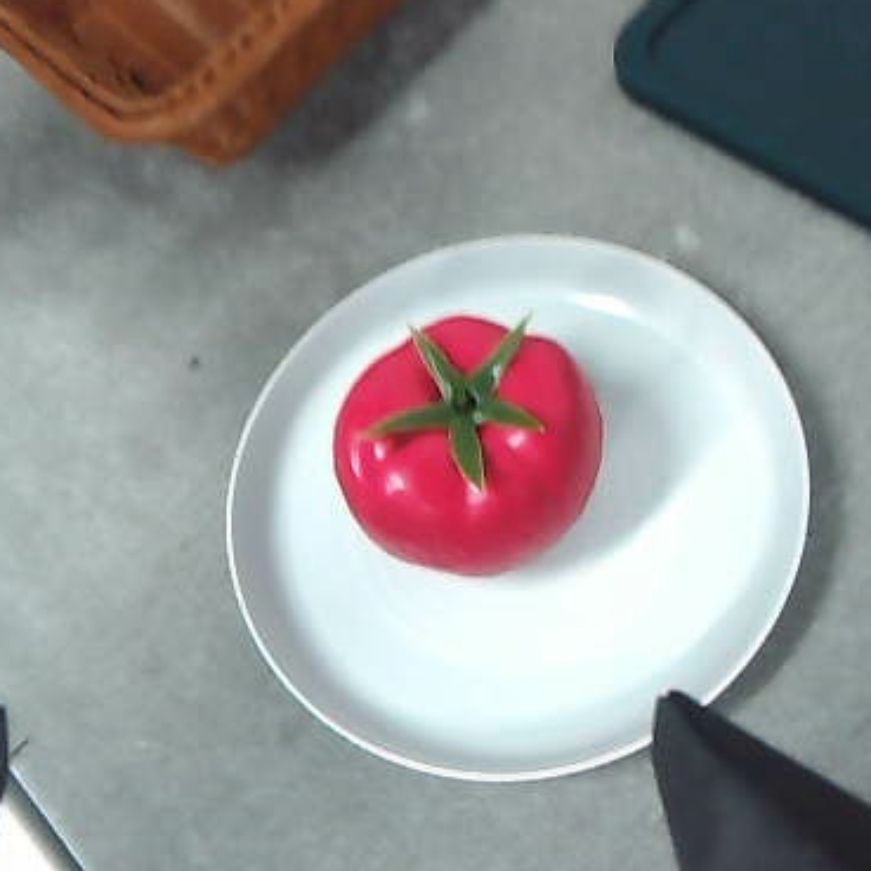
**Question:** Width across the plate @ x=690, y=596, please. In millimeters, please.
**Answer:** 186 mm

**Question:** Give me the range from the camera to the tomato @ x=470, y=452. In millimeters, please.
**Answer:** 299 mm

